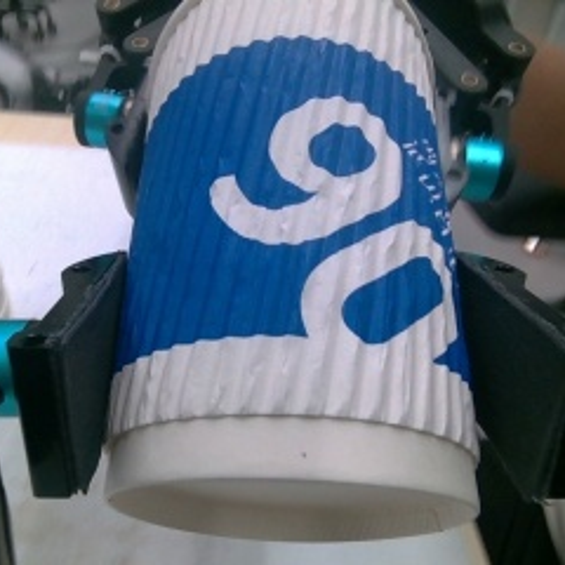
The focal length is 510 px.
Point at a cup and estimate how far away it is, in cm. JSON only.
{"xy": [295, 257], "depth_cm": 8.0}
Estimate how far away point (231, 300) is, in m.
0.079
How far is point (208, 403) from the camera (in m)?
0.074
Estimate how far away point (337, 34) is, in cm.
9.8
